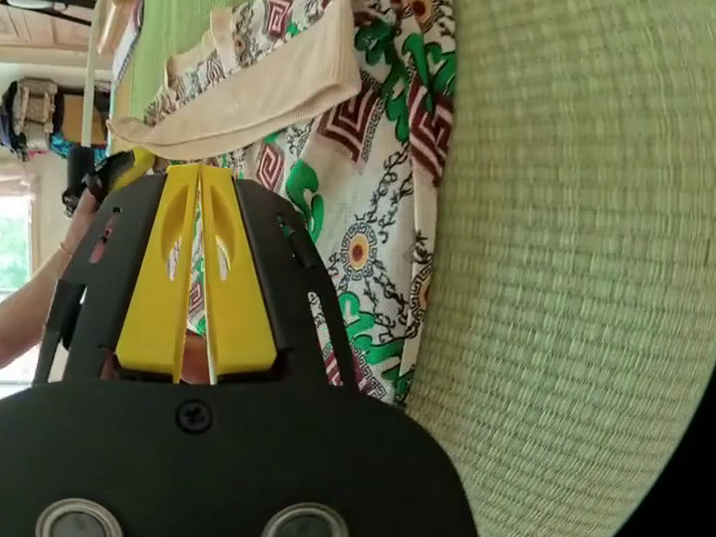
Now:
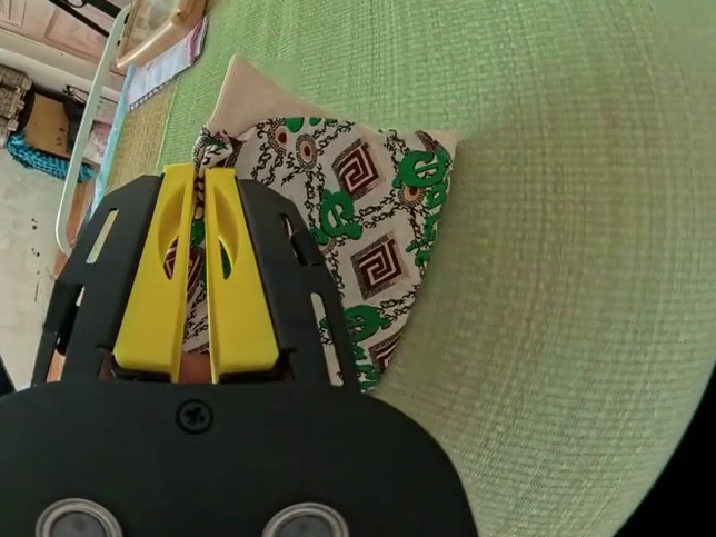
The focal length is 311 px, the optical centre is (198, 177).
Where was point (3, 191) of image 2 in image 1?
[59, 189]
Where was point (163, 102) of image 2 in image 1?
[130, 70]
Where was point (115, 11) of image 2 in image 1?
[92, 4]
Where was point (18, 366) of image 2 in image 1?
hidden
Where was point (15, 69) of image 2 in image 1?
[39, 78]
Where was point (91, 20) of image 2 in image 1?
[79, 18]
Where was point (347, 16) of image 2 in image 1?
out of view
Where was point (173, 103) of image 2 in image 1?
[134, 68]
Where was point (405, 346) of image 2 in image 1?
hidden
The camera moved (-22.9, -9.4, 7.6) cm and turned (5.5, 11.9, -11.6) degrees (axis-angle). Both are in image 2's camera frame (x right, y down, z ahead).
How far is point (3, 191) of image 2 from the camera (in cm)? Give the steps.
Match in image 1: (59, 189)
Lens distortion: too large to triangulate
Depth by eye ≈ 264.4 cm
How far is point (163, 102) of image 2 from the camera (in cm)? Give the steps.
Match in image 1: (130, 70)
Lens distortion: small
With the camera's turn undone = (130, 70) rotated by (-5.5, -11.9, 11.6) degrees = (83, 78)
Disparity in x = 83 - 163 = -80 px
Pixels from centre = 83 - 198 = -115 px
Depth = (focal length · move right - pixels from centre · move ahead) / disparity = (311 · (-22.9) - (-115) · 7.6) / (-80) = (-7121.9 - (-874)) / (-80) = -6247.9 / (-80) = 78.1 cm
